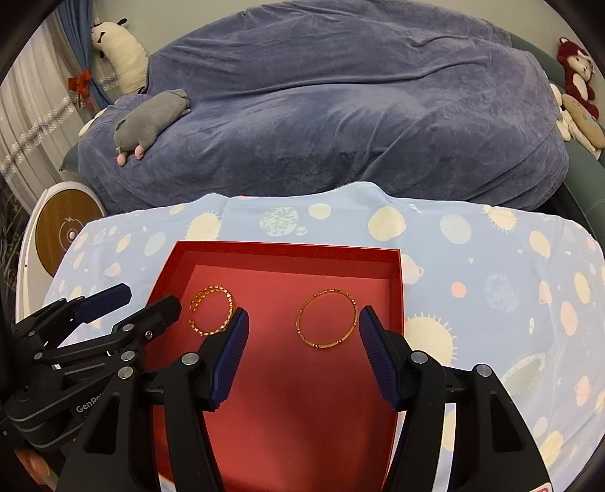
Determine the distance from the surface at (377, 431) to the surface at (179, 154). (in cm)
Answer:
92.2 cm
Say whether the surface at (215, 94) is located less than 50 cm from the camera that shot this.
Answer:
no
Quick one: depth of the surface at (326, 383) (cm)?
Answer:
18.1 cm
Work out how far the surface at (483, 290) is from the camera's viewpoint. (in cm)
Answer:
19.9 cm
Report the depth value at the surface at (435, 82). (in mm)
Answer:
652 mm
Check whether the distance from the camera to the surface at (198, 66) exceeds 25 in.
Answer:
yes
